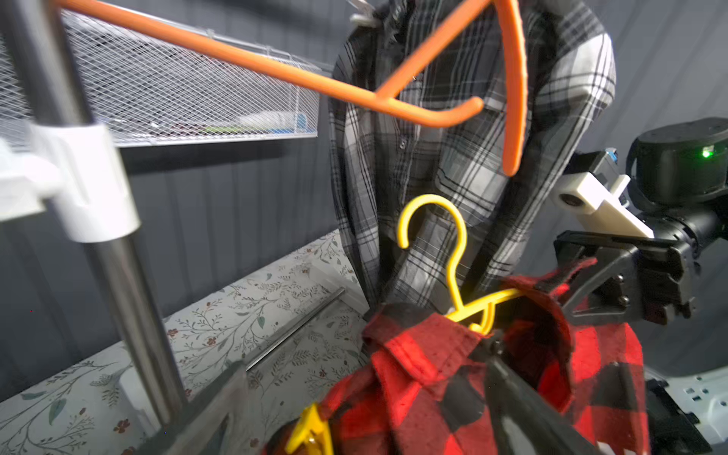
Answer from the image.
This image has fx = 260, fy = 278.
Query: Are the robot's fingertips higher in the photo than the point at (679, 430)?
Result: yes
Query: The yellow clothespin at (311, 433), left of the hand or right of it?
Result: left
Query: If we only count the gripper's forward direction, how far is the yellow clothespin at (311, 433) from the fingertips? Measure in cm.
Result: around 2.4 centimeters
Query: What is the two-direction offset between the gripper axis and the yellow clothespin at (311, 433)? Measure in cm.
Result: left by 3.2 centimeters, down by 8.9 centimeters
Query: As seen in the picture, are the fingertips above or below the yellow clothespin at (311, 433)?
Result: above
